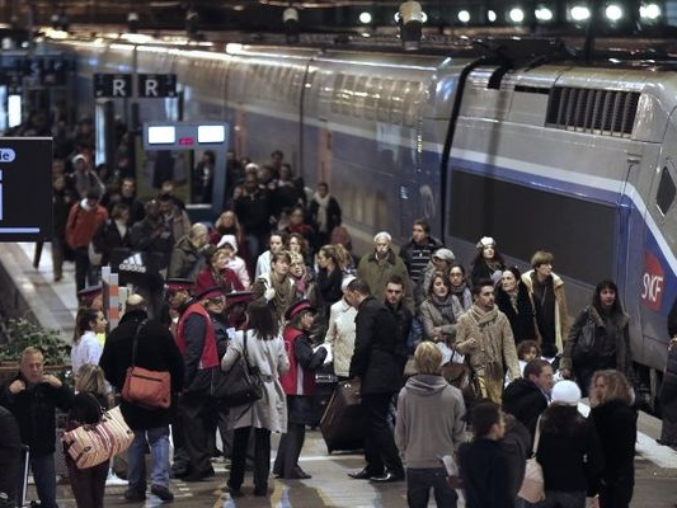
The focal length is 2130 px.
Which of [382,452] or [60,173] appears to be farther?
[60,173]

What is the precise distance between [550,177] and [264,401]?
636 cm

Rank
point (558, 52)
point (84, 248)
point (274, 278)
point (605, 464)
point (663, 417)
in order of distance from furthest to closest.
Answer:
1. point (84, 248)
2. point (558, 52)
3. point (274, 278)
4. point (663, 417)
5. point (605, 464)

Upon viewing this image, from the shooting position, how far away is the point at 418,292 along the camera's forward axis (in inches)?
738

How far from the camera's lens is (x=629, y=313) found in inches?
702

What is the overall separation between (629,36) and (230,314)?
17330mm

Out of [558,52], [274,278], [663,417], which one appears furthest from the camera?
[558,52]

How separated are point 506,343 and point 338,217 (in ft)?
36.0

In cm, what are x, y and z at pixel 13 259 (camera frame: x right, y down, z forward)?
(-518, 9, 3394)

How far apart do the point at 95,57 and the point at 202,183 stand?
22.0 meters

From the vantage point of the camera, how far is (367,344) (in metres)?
14.7

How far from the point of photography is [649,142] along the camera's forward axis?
58.1 feet

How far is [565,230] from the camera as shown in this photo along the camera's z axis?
1951 centimetres

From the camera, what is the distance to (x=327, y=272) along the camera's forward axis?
64.2 ft

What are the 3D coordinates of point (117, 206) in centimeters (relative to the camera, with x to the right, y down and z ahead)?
(-267, -58, 2574)

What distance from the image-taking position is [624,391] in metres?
11.5

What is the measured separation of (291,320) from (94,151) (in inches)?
1119

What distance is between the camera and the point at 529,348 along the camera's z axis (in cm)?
1386

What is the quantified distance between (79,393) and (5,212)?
1.25 metres

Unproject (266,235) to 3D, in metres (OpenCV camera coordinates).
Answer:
(-0.90, -0.23, 26.56)

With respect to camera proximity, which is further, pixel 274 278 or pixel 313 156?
pixel 313 156

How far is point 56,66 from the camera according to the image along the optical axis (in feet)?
168

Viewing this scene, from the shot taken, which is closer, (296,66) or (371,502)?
(371,502)
